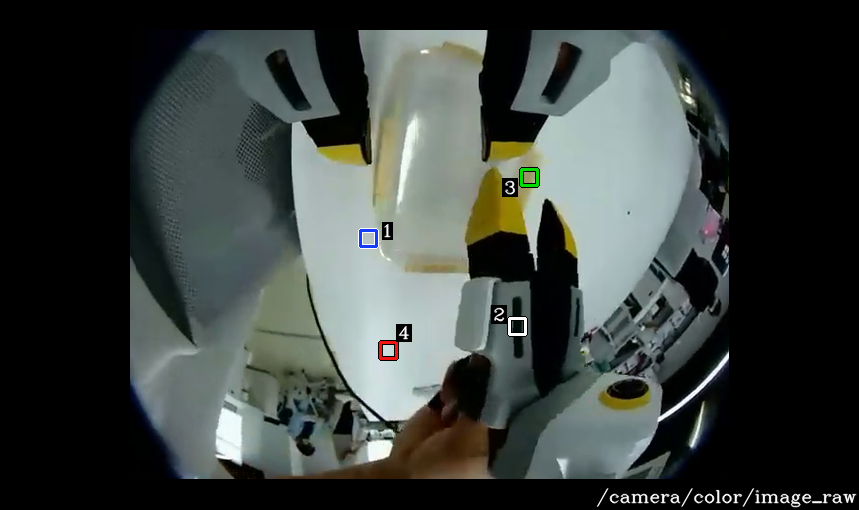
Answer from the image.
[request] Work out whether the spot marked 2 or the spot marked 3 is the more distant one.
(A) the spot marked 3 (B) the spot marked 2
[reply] A
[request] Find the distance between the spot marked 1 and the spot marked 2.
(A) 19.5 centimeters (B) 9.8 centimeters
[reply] A
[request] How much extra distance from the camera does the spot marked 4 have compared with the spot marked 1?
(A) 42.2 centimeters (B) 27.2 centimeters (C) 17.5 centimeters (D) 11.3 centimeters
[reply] C
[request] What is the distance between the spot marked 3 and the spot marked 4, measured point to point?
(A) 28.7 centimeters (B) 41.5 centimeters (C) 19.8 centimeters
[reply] B
